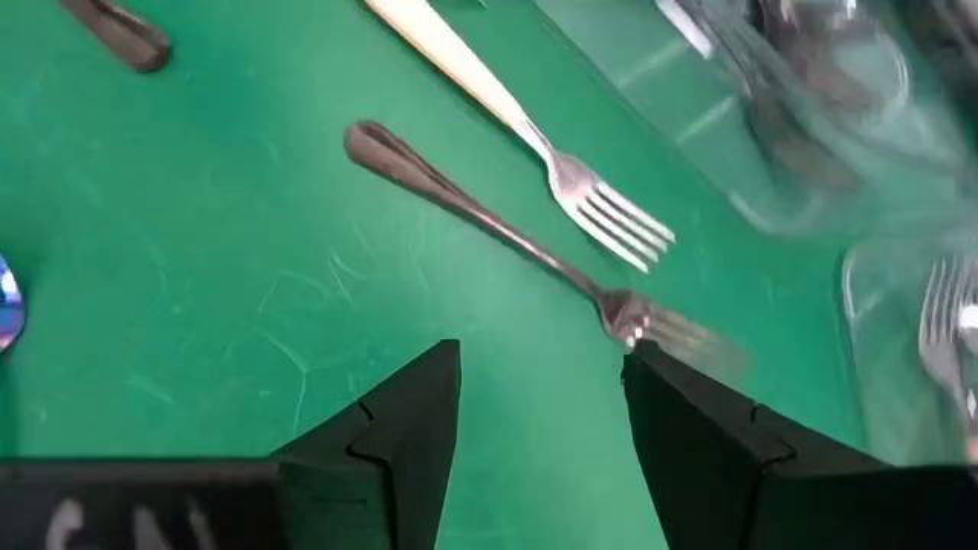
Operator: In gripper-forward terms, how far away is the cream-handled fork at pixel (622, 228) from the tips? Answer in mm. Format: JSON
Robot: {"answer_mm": 138}
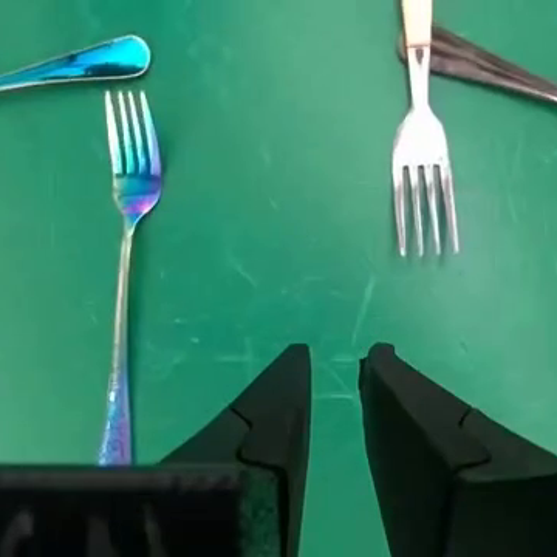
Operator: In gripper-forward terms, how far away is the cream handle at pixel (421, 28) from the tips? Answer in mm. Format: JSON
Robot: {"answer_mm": 145}
